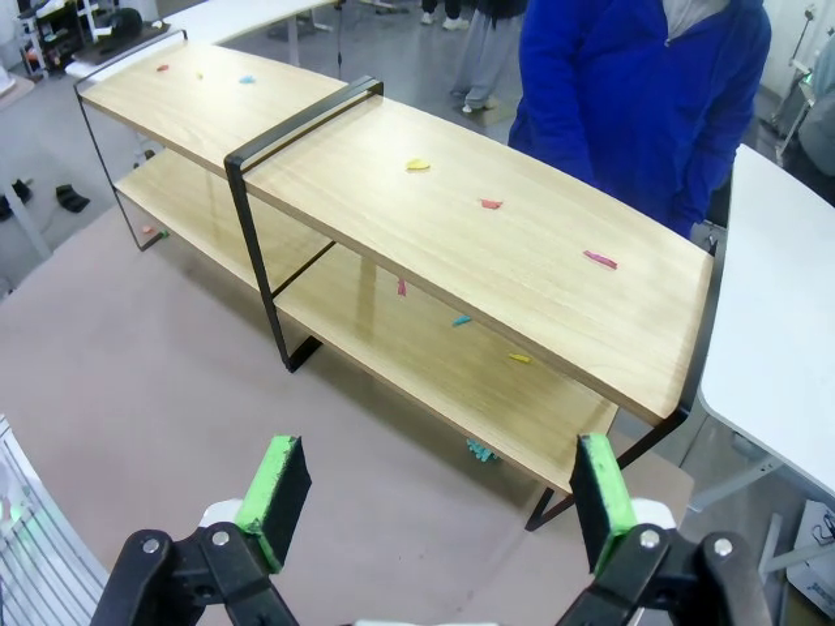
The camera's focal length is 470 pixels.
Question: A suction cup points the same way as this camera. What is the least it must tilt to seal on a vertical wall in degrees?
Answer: 53

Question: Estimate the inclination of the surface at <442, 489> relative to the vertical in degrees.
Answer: 90

